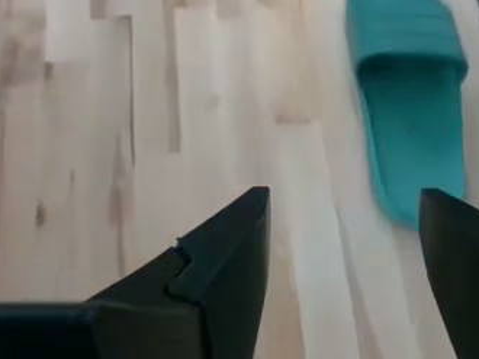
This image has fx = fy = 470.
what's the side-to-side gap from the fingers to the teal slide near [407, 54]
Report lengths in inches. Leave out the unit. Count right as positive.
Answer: 3.1
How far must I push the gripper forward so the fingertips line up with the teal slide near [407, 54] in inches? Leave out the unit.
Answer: 11.9
